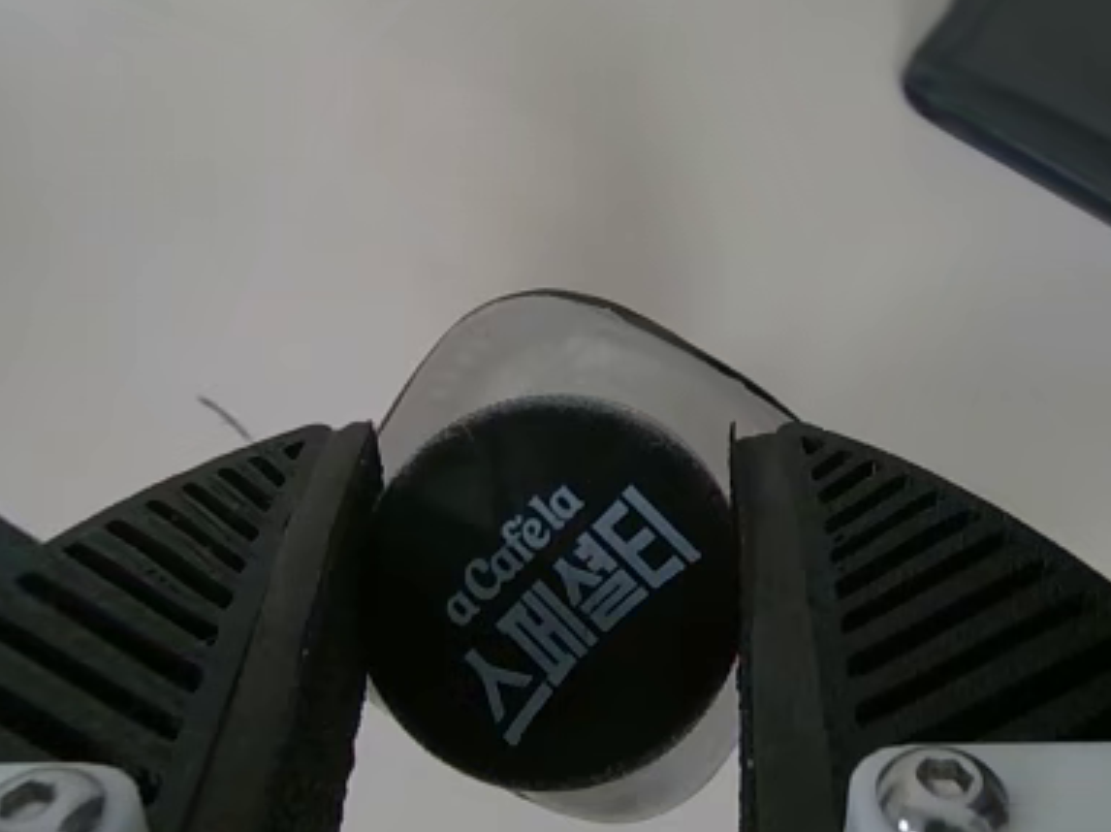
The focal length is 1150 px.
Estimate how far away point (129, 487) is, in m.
0.317
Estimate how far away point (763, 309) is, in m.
0.329
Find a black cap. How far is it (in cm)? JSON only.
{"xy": [551, 586], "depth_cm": 10.9}
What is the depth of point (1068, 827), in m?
0.061
